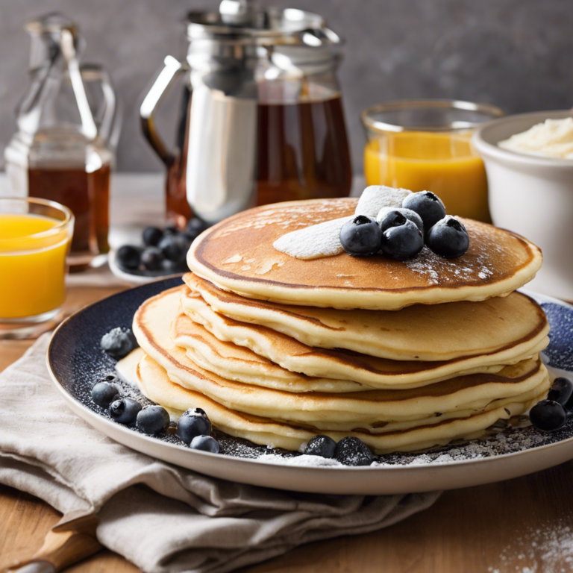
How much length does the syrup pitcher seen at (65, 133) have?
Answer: 5.5 inches
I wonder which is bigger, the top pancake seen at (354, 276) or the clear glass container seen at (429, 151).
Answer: the top pancake
